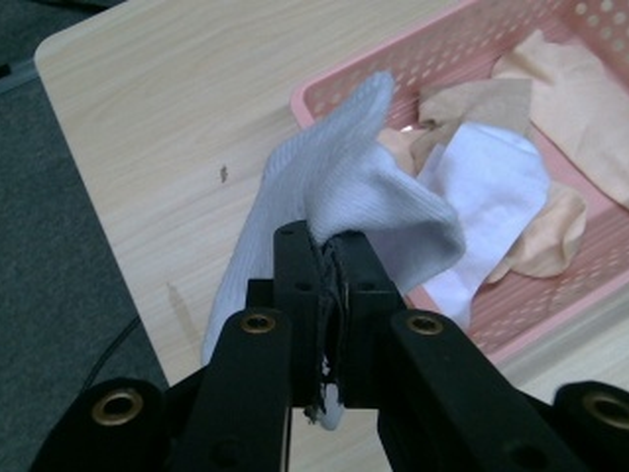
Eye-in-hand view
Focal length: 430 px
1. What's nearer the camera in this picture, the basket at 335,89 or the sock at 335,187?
the sock
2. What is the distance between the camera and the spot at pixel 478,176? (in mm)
approx. 302 millimetres
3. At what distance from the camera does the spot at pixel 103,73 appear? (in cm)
approx. 38.8 centimetres
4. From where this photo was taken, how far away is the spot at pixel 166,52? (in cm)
approx. 39.5 centimetres
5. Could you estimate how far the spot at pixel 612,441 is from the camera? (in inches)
approx. 2.2 inches
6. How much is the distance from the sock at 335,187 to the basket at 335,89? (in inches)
approx. 8.3 inches
